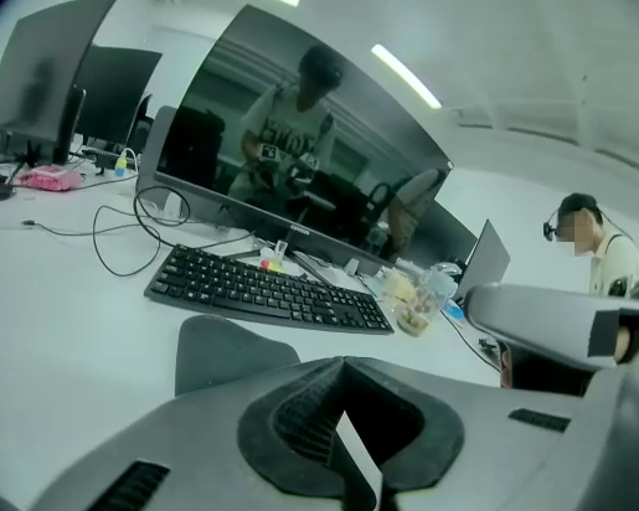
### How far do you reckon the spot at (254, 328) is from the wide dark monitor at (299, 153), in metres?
About 0.307 metres.

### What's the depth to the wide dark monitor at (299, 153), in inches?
Approximately 13.0 inches.

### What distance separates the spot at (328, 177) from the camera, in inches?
That's 14.5 inches.

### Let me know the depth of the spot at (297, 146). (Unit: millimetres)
Somewhere near 324 millimetres.

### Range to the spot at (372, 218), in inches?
Looks like 17.4 inches.

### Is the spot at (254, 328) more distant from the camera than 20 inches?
No.

